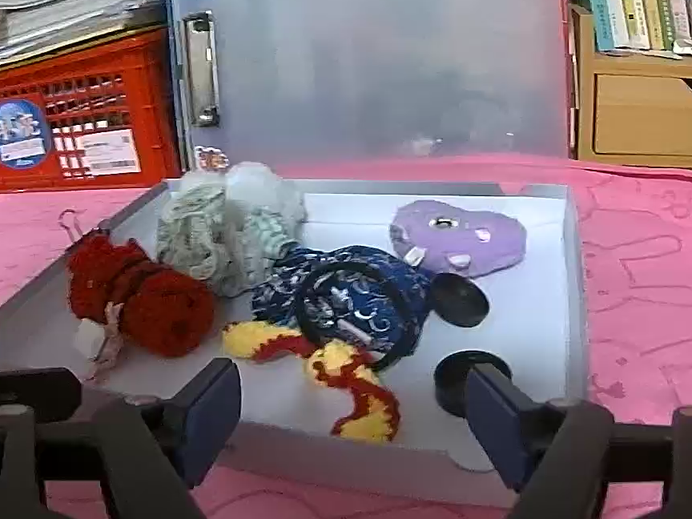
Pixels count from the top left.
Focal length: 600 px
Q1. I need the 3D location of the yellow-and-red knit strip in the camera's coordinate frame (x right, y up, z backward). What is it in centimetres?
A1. (-0.7, -6.3, -25.4)

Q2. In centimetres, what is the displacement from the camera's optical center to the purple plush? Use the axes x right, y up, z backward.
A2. (5.5, -0.4, -32.5)

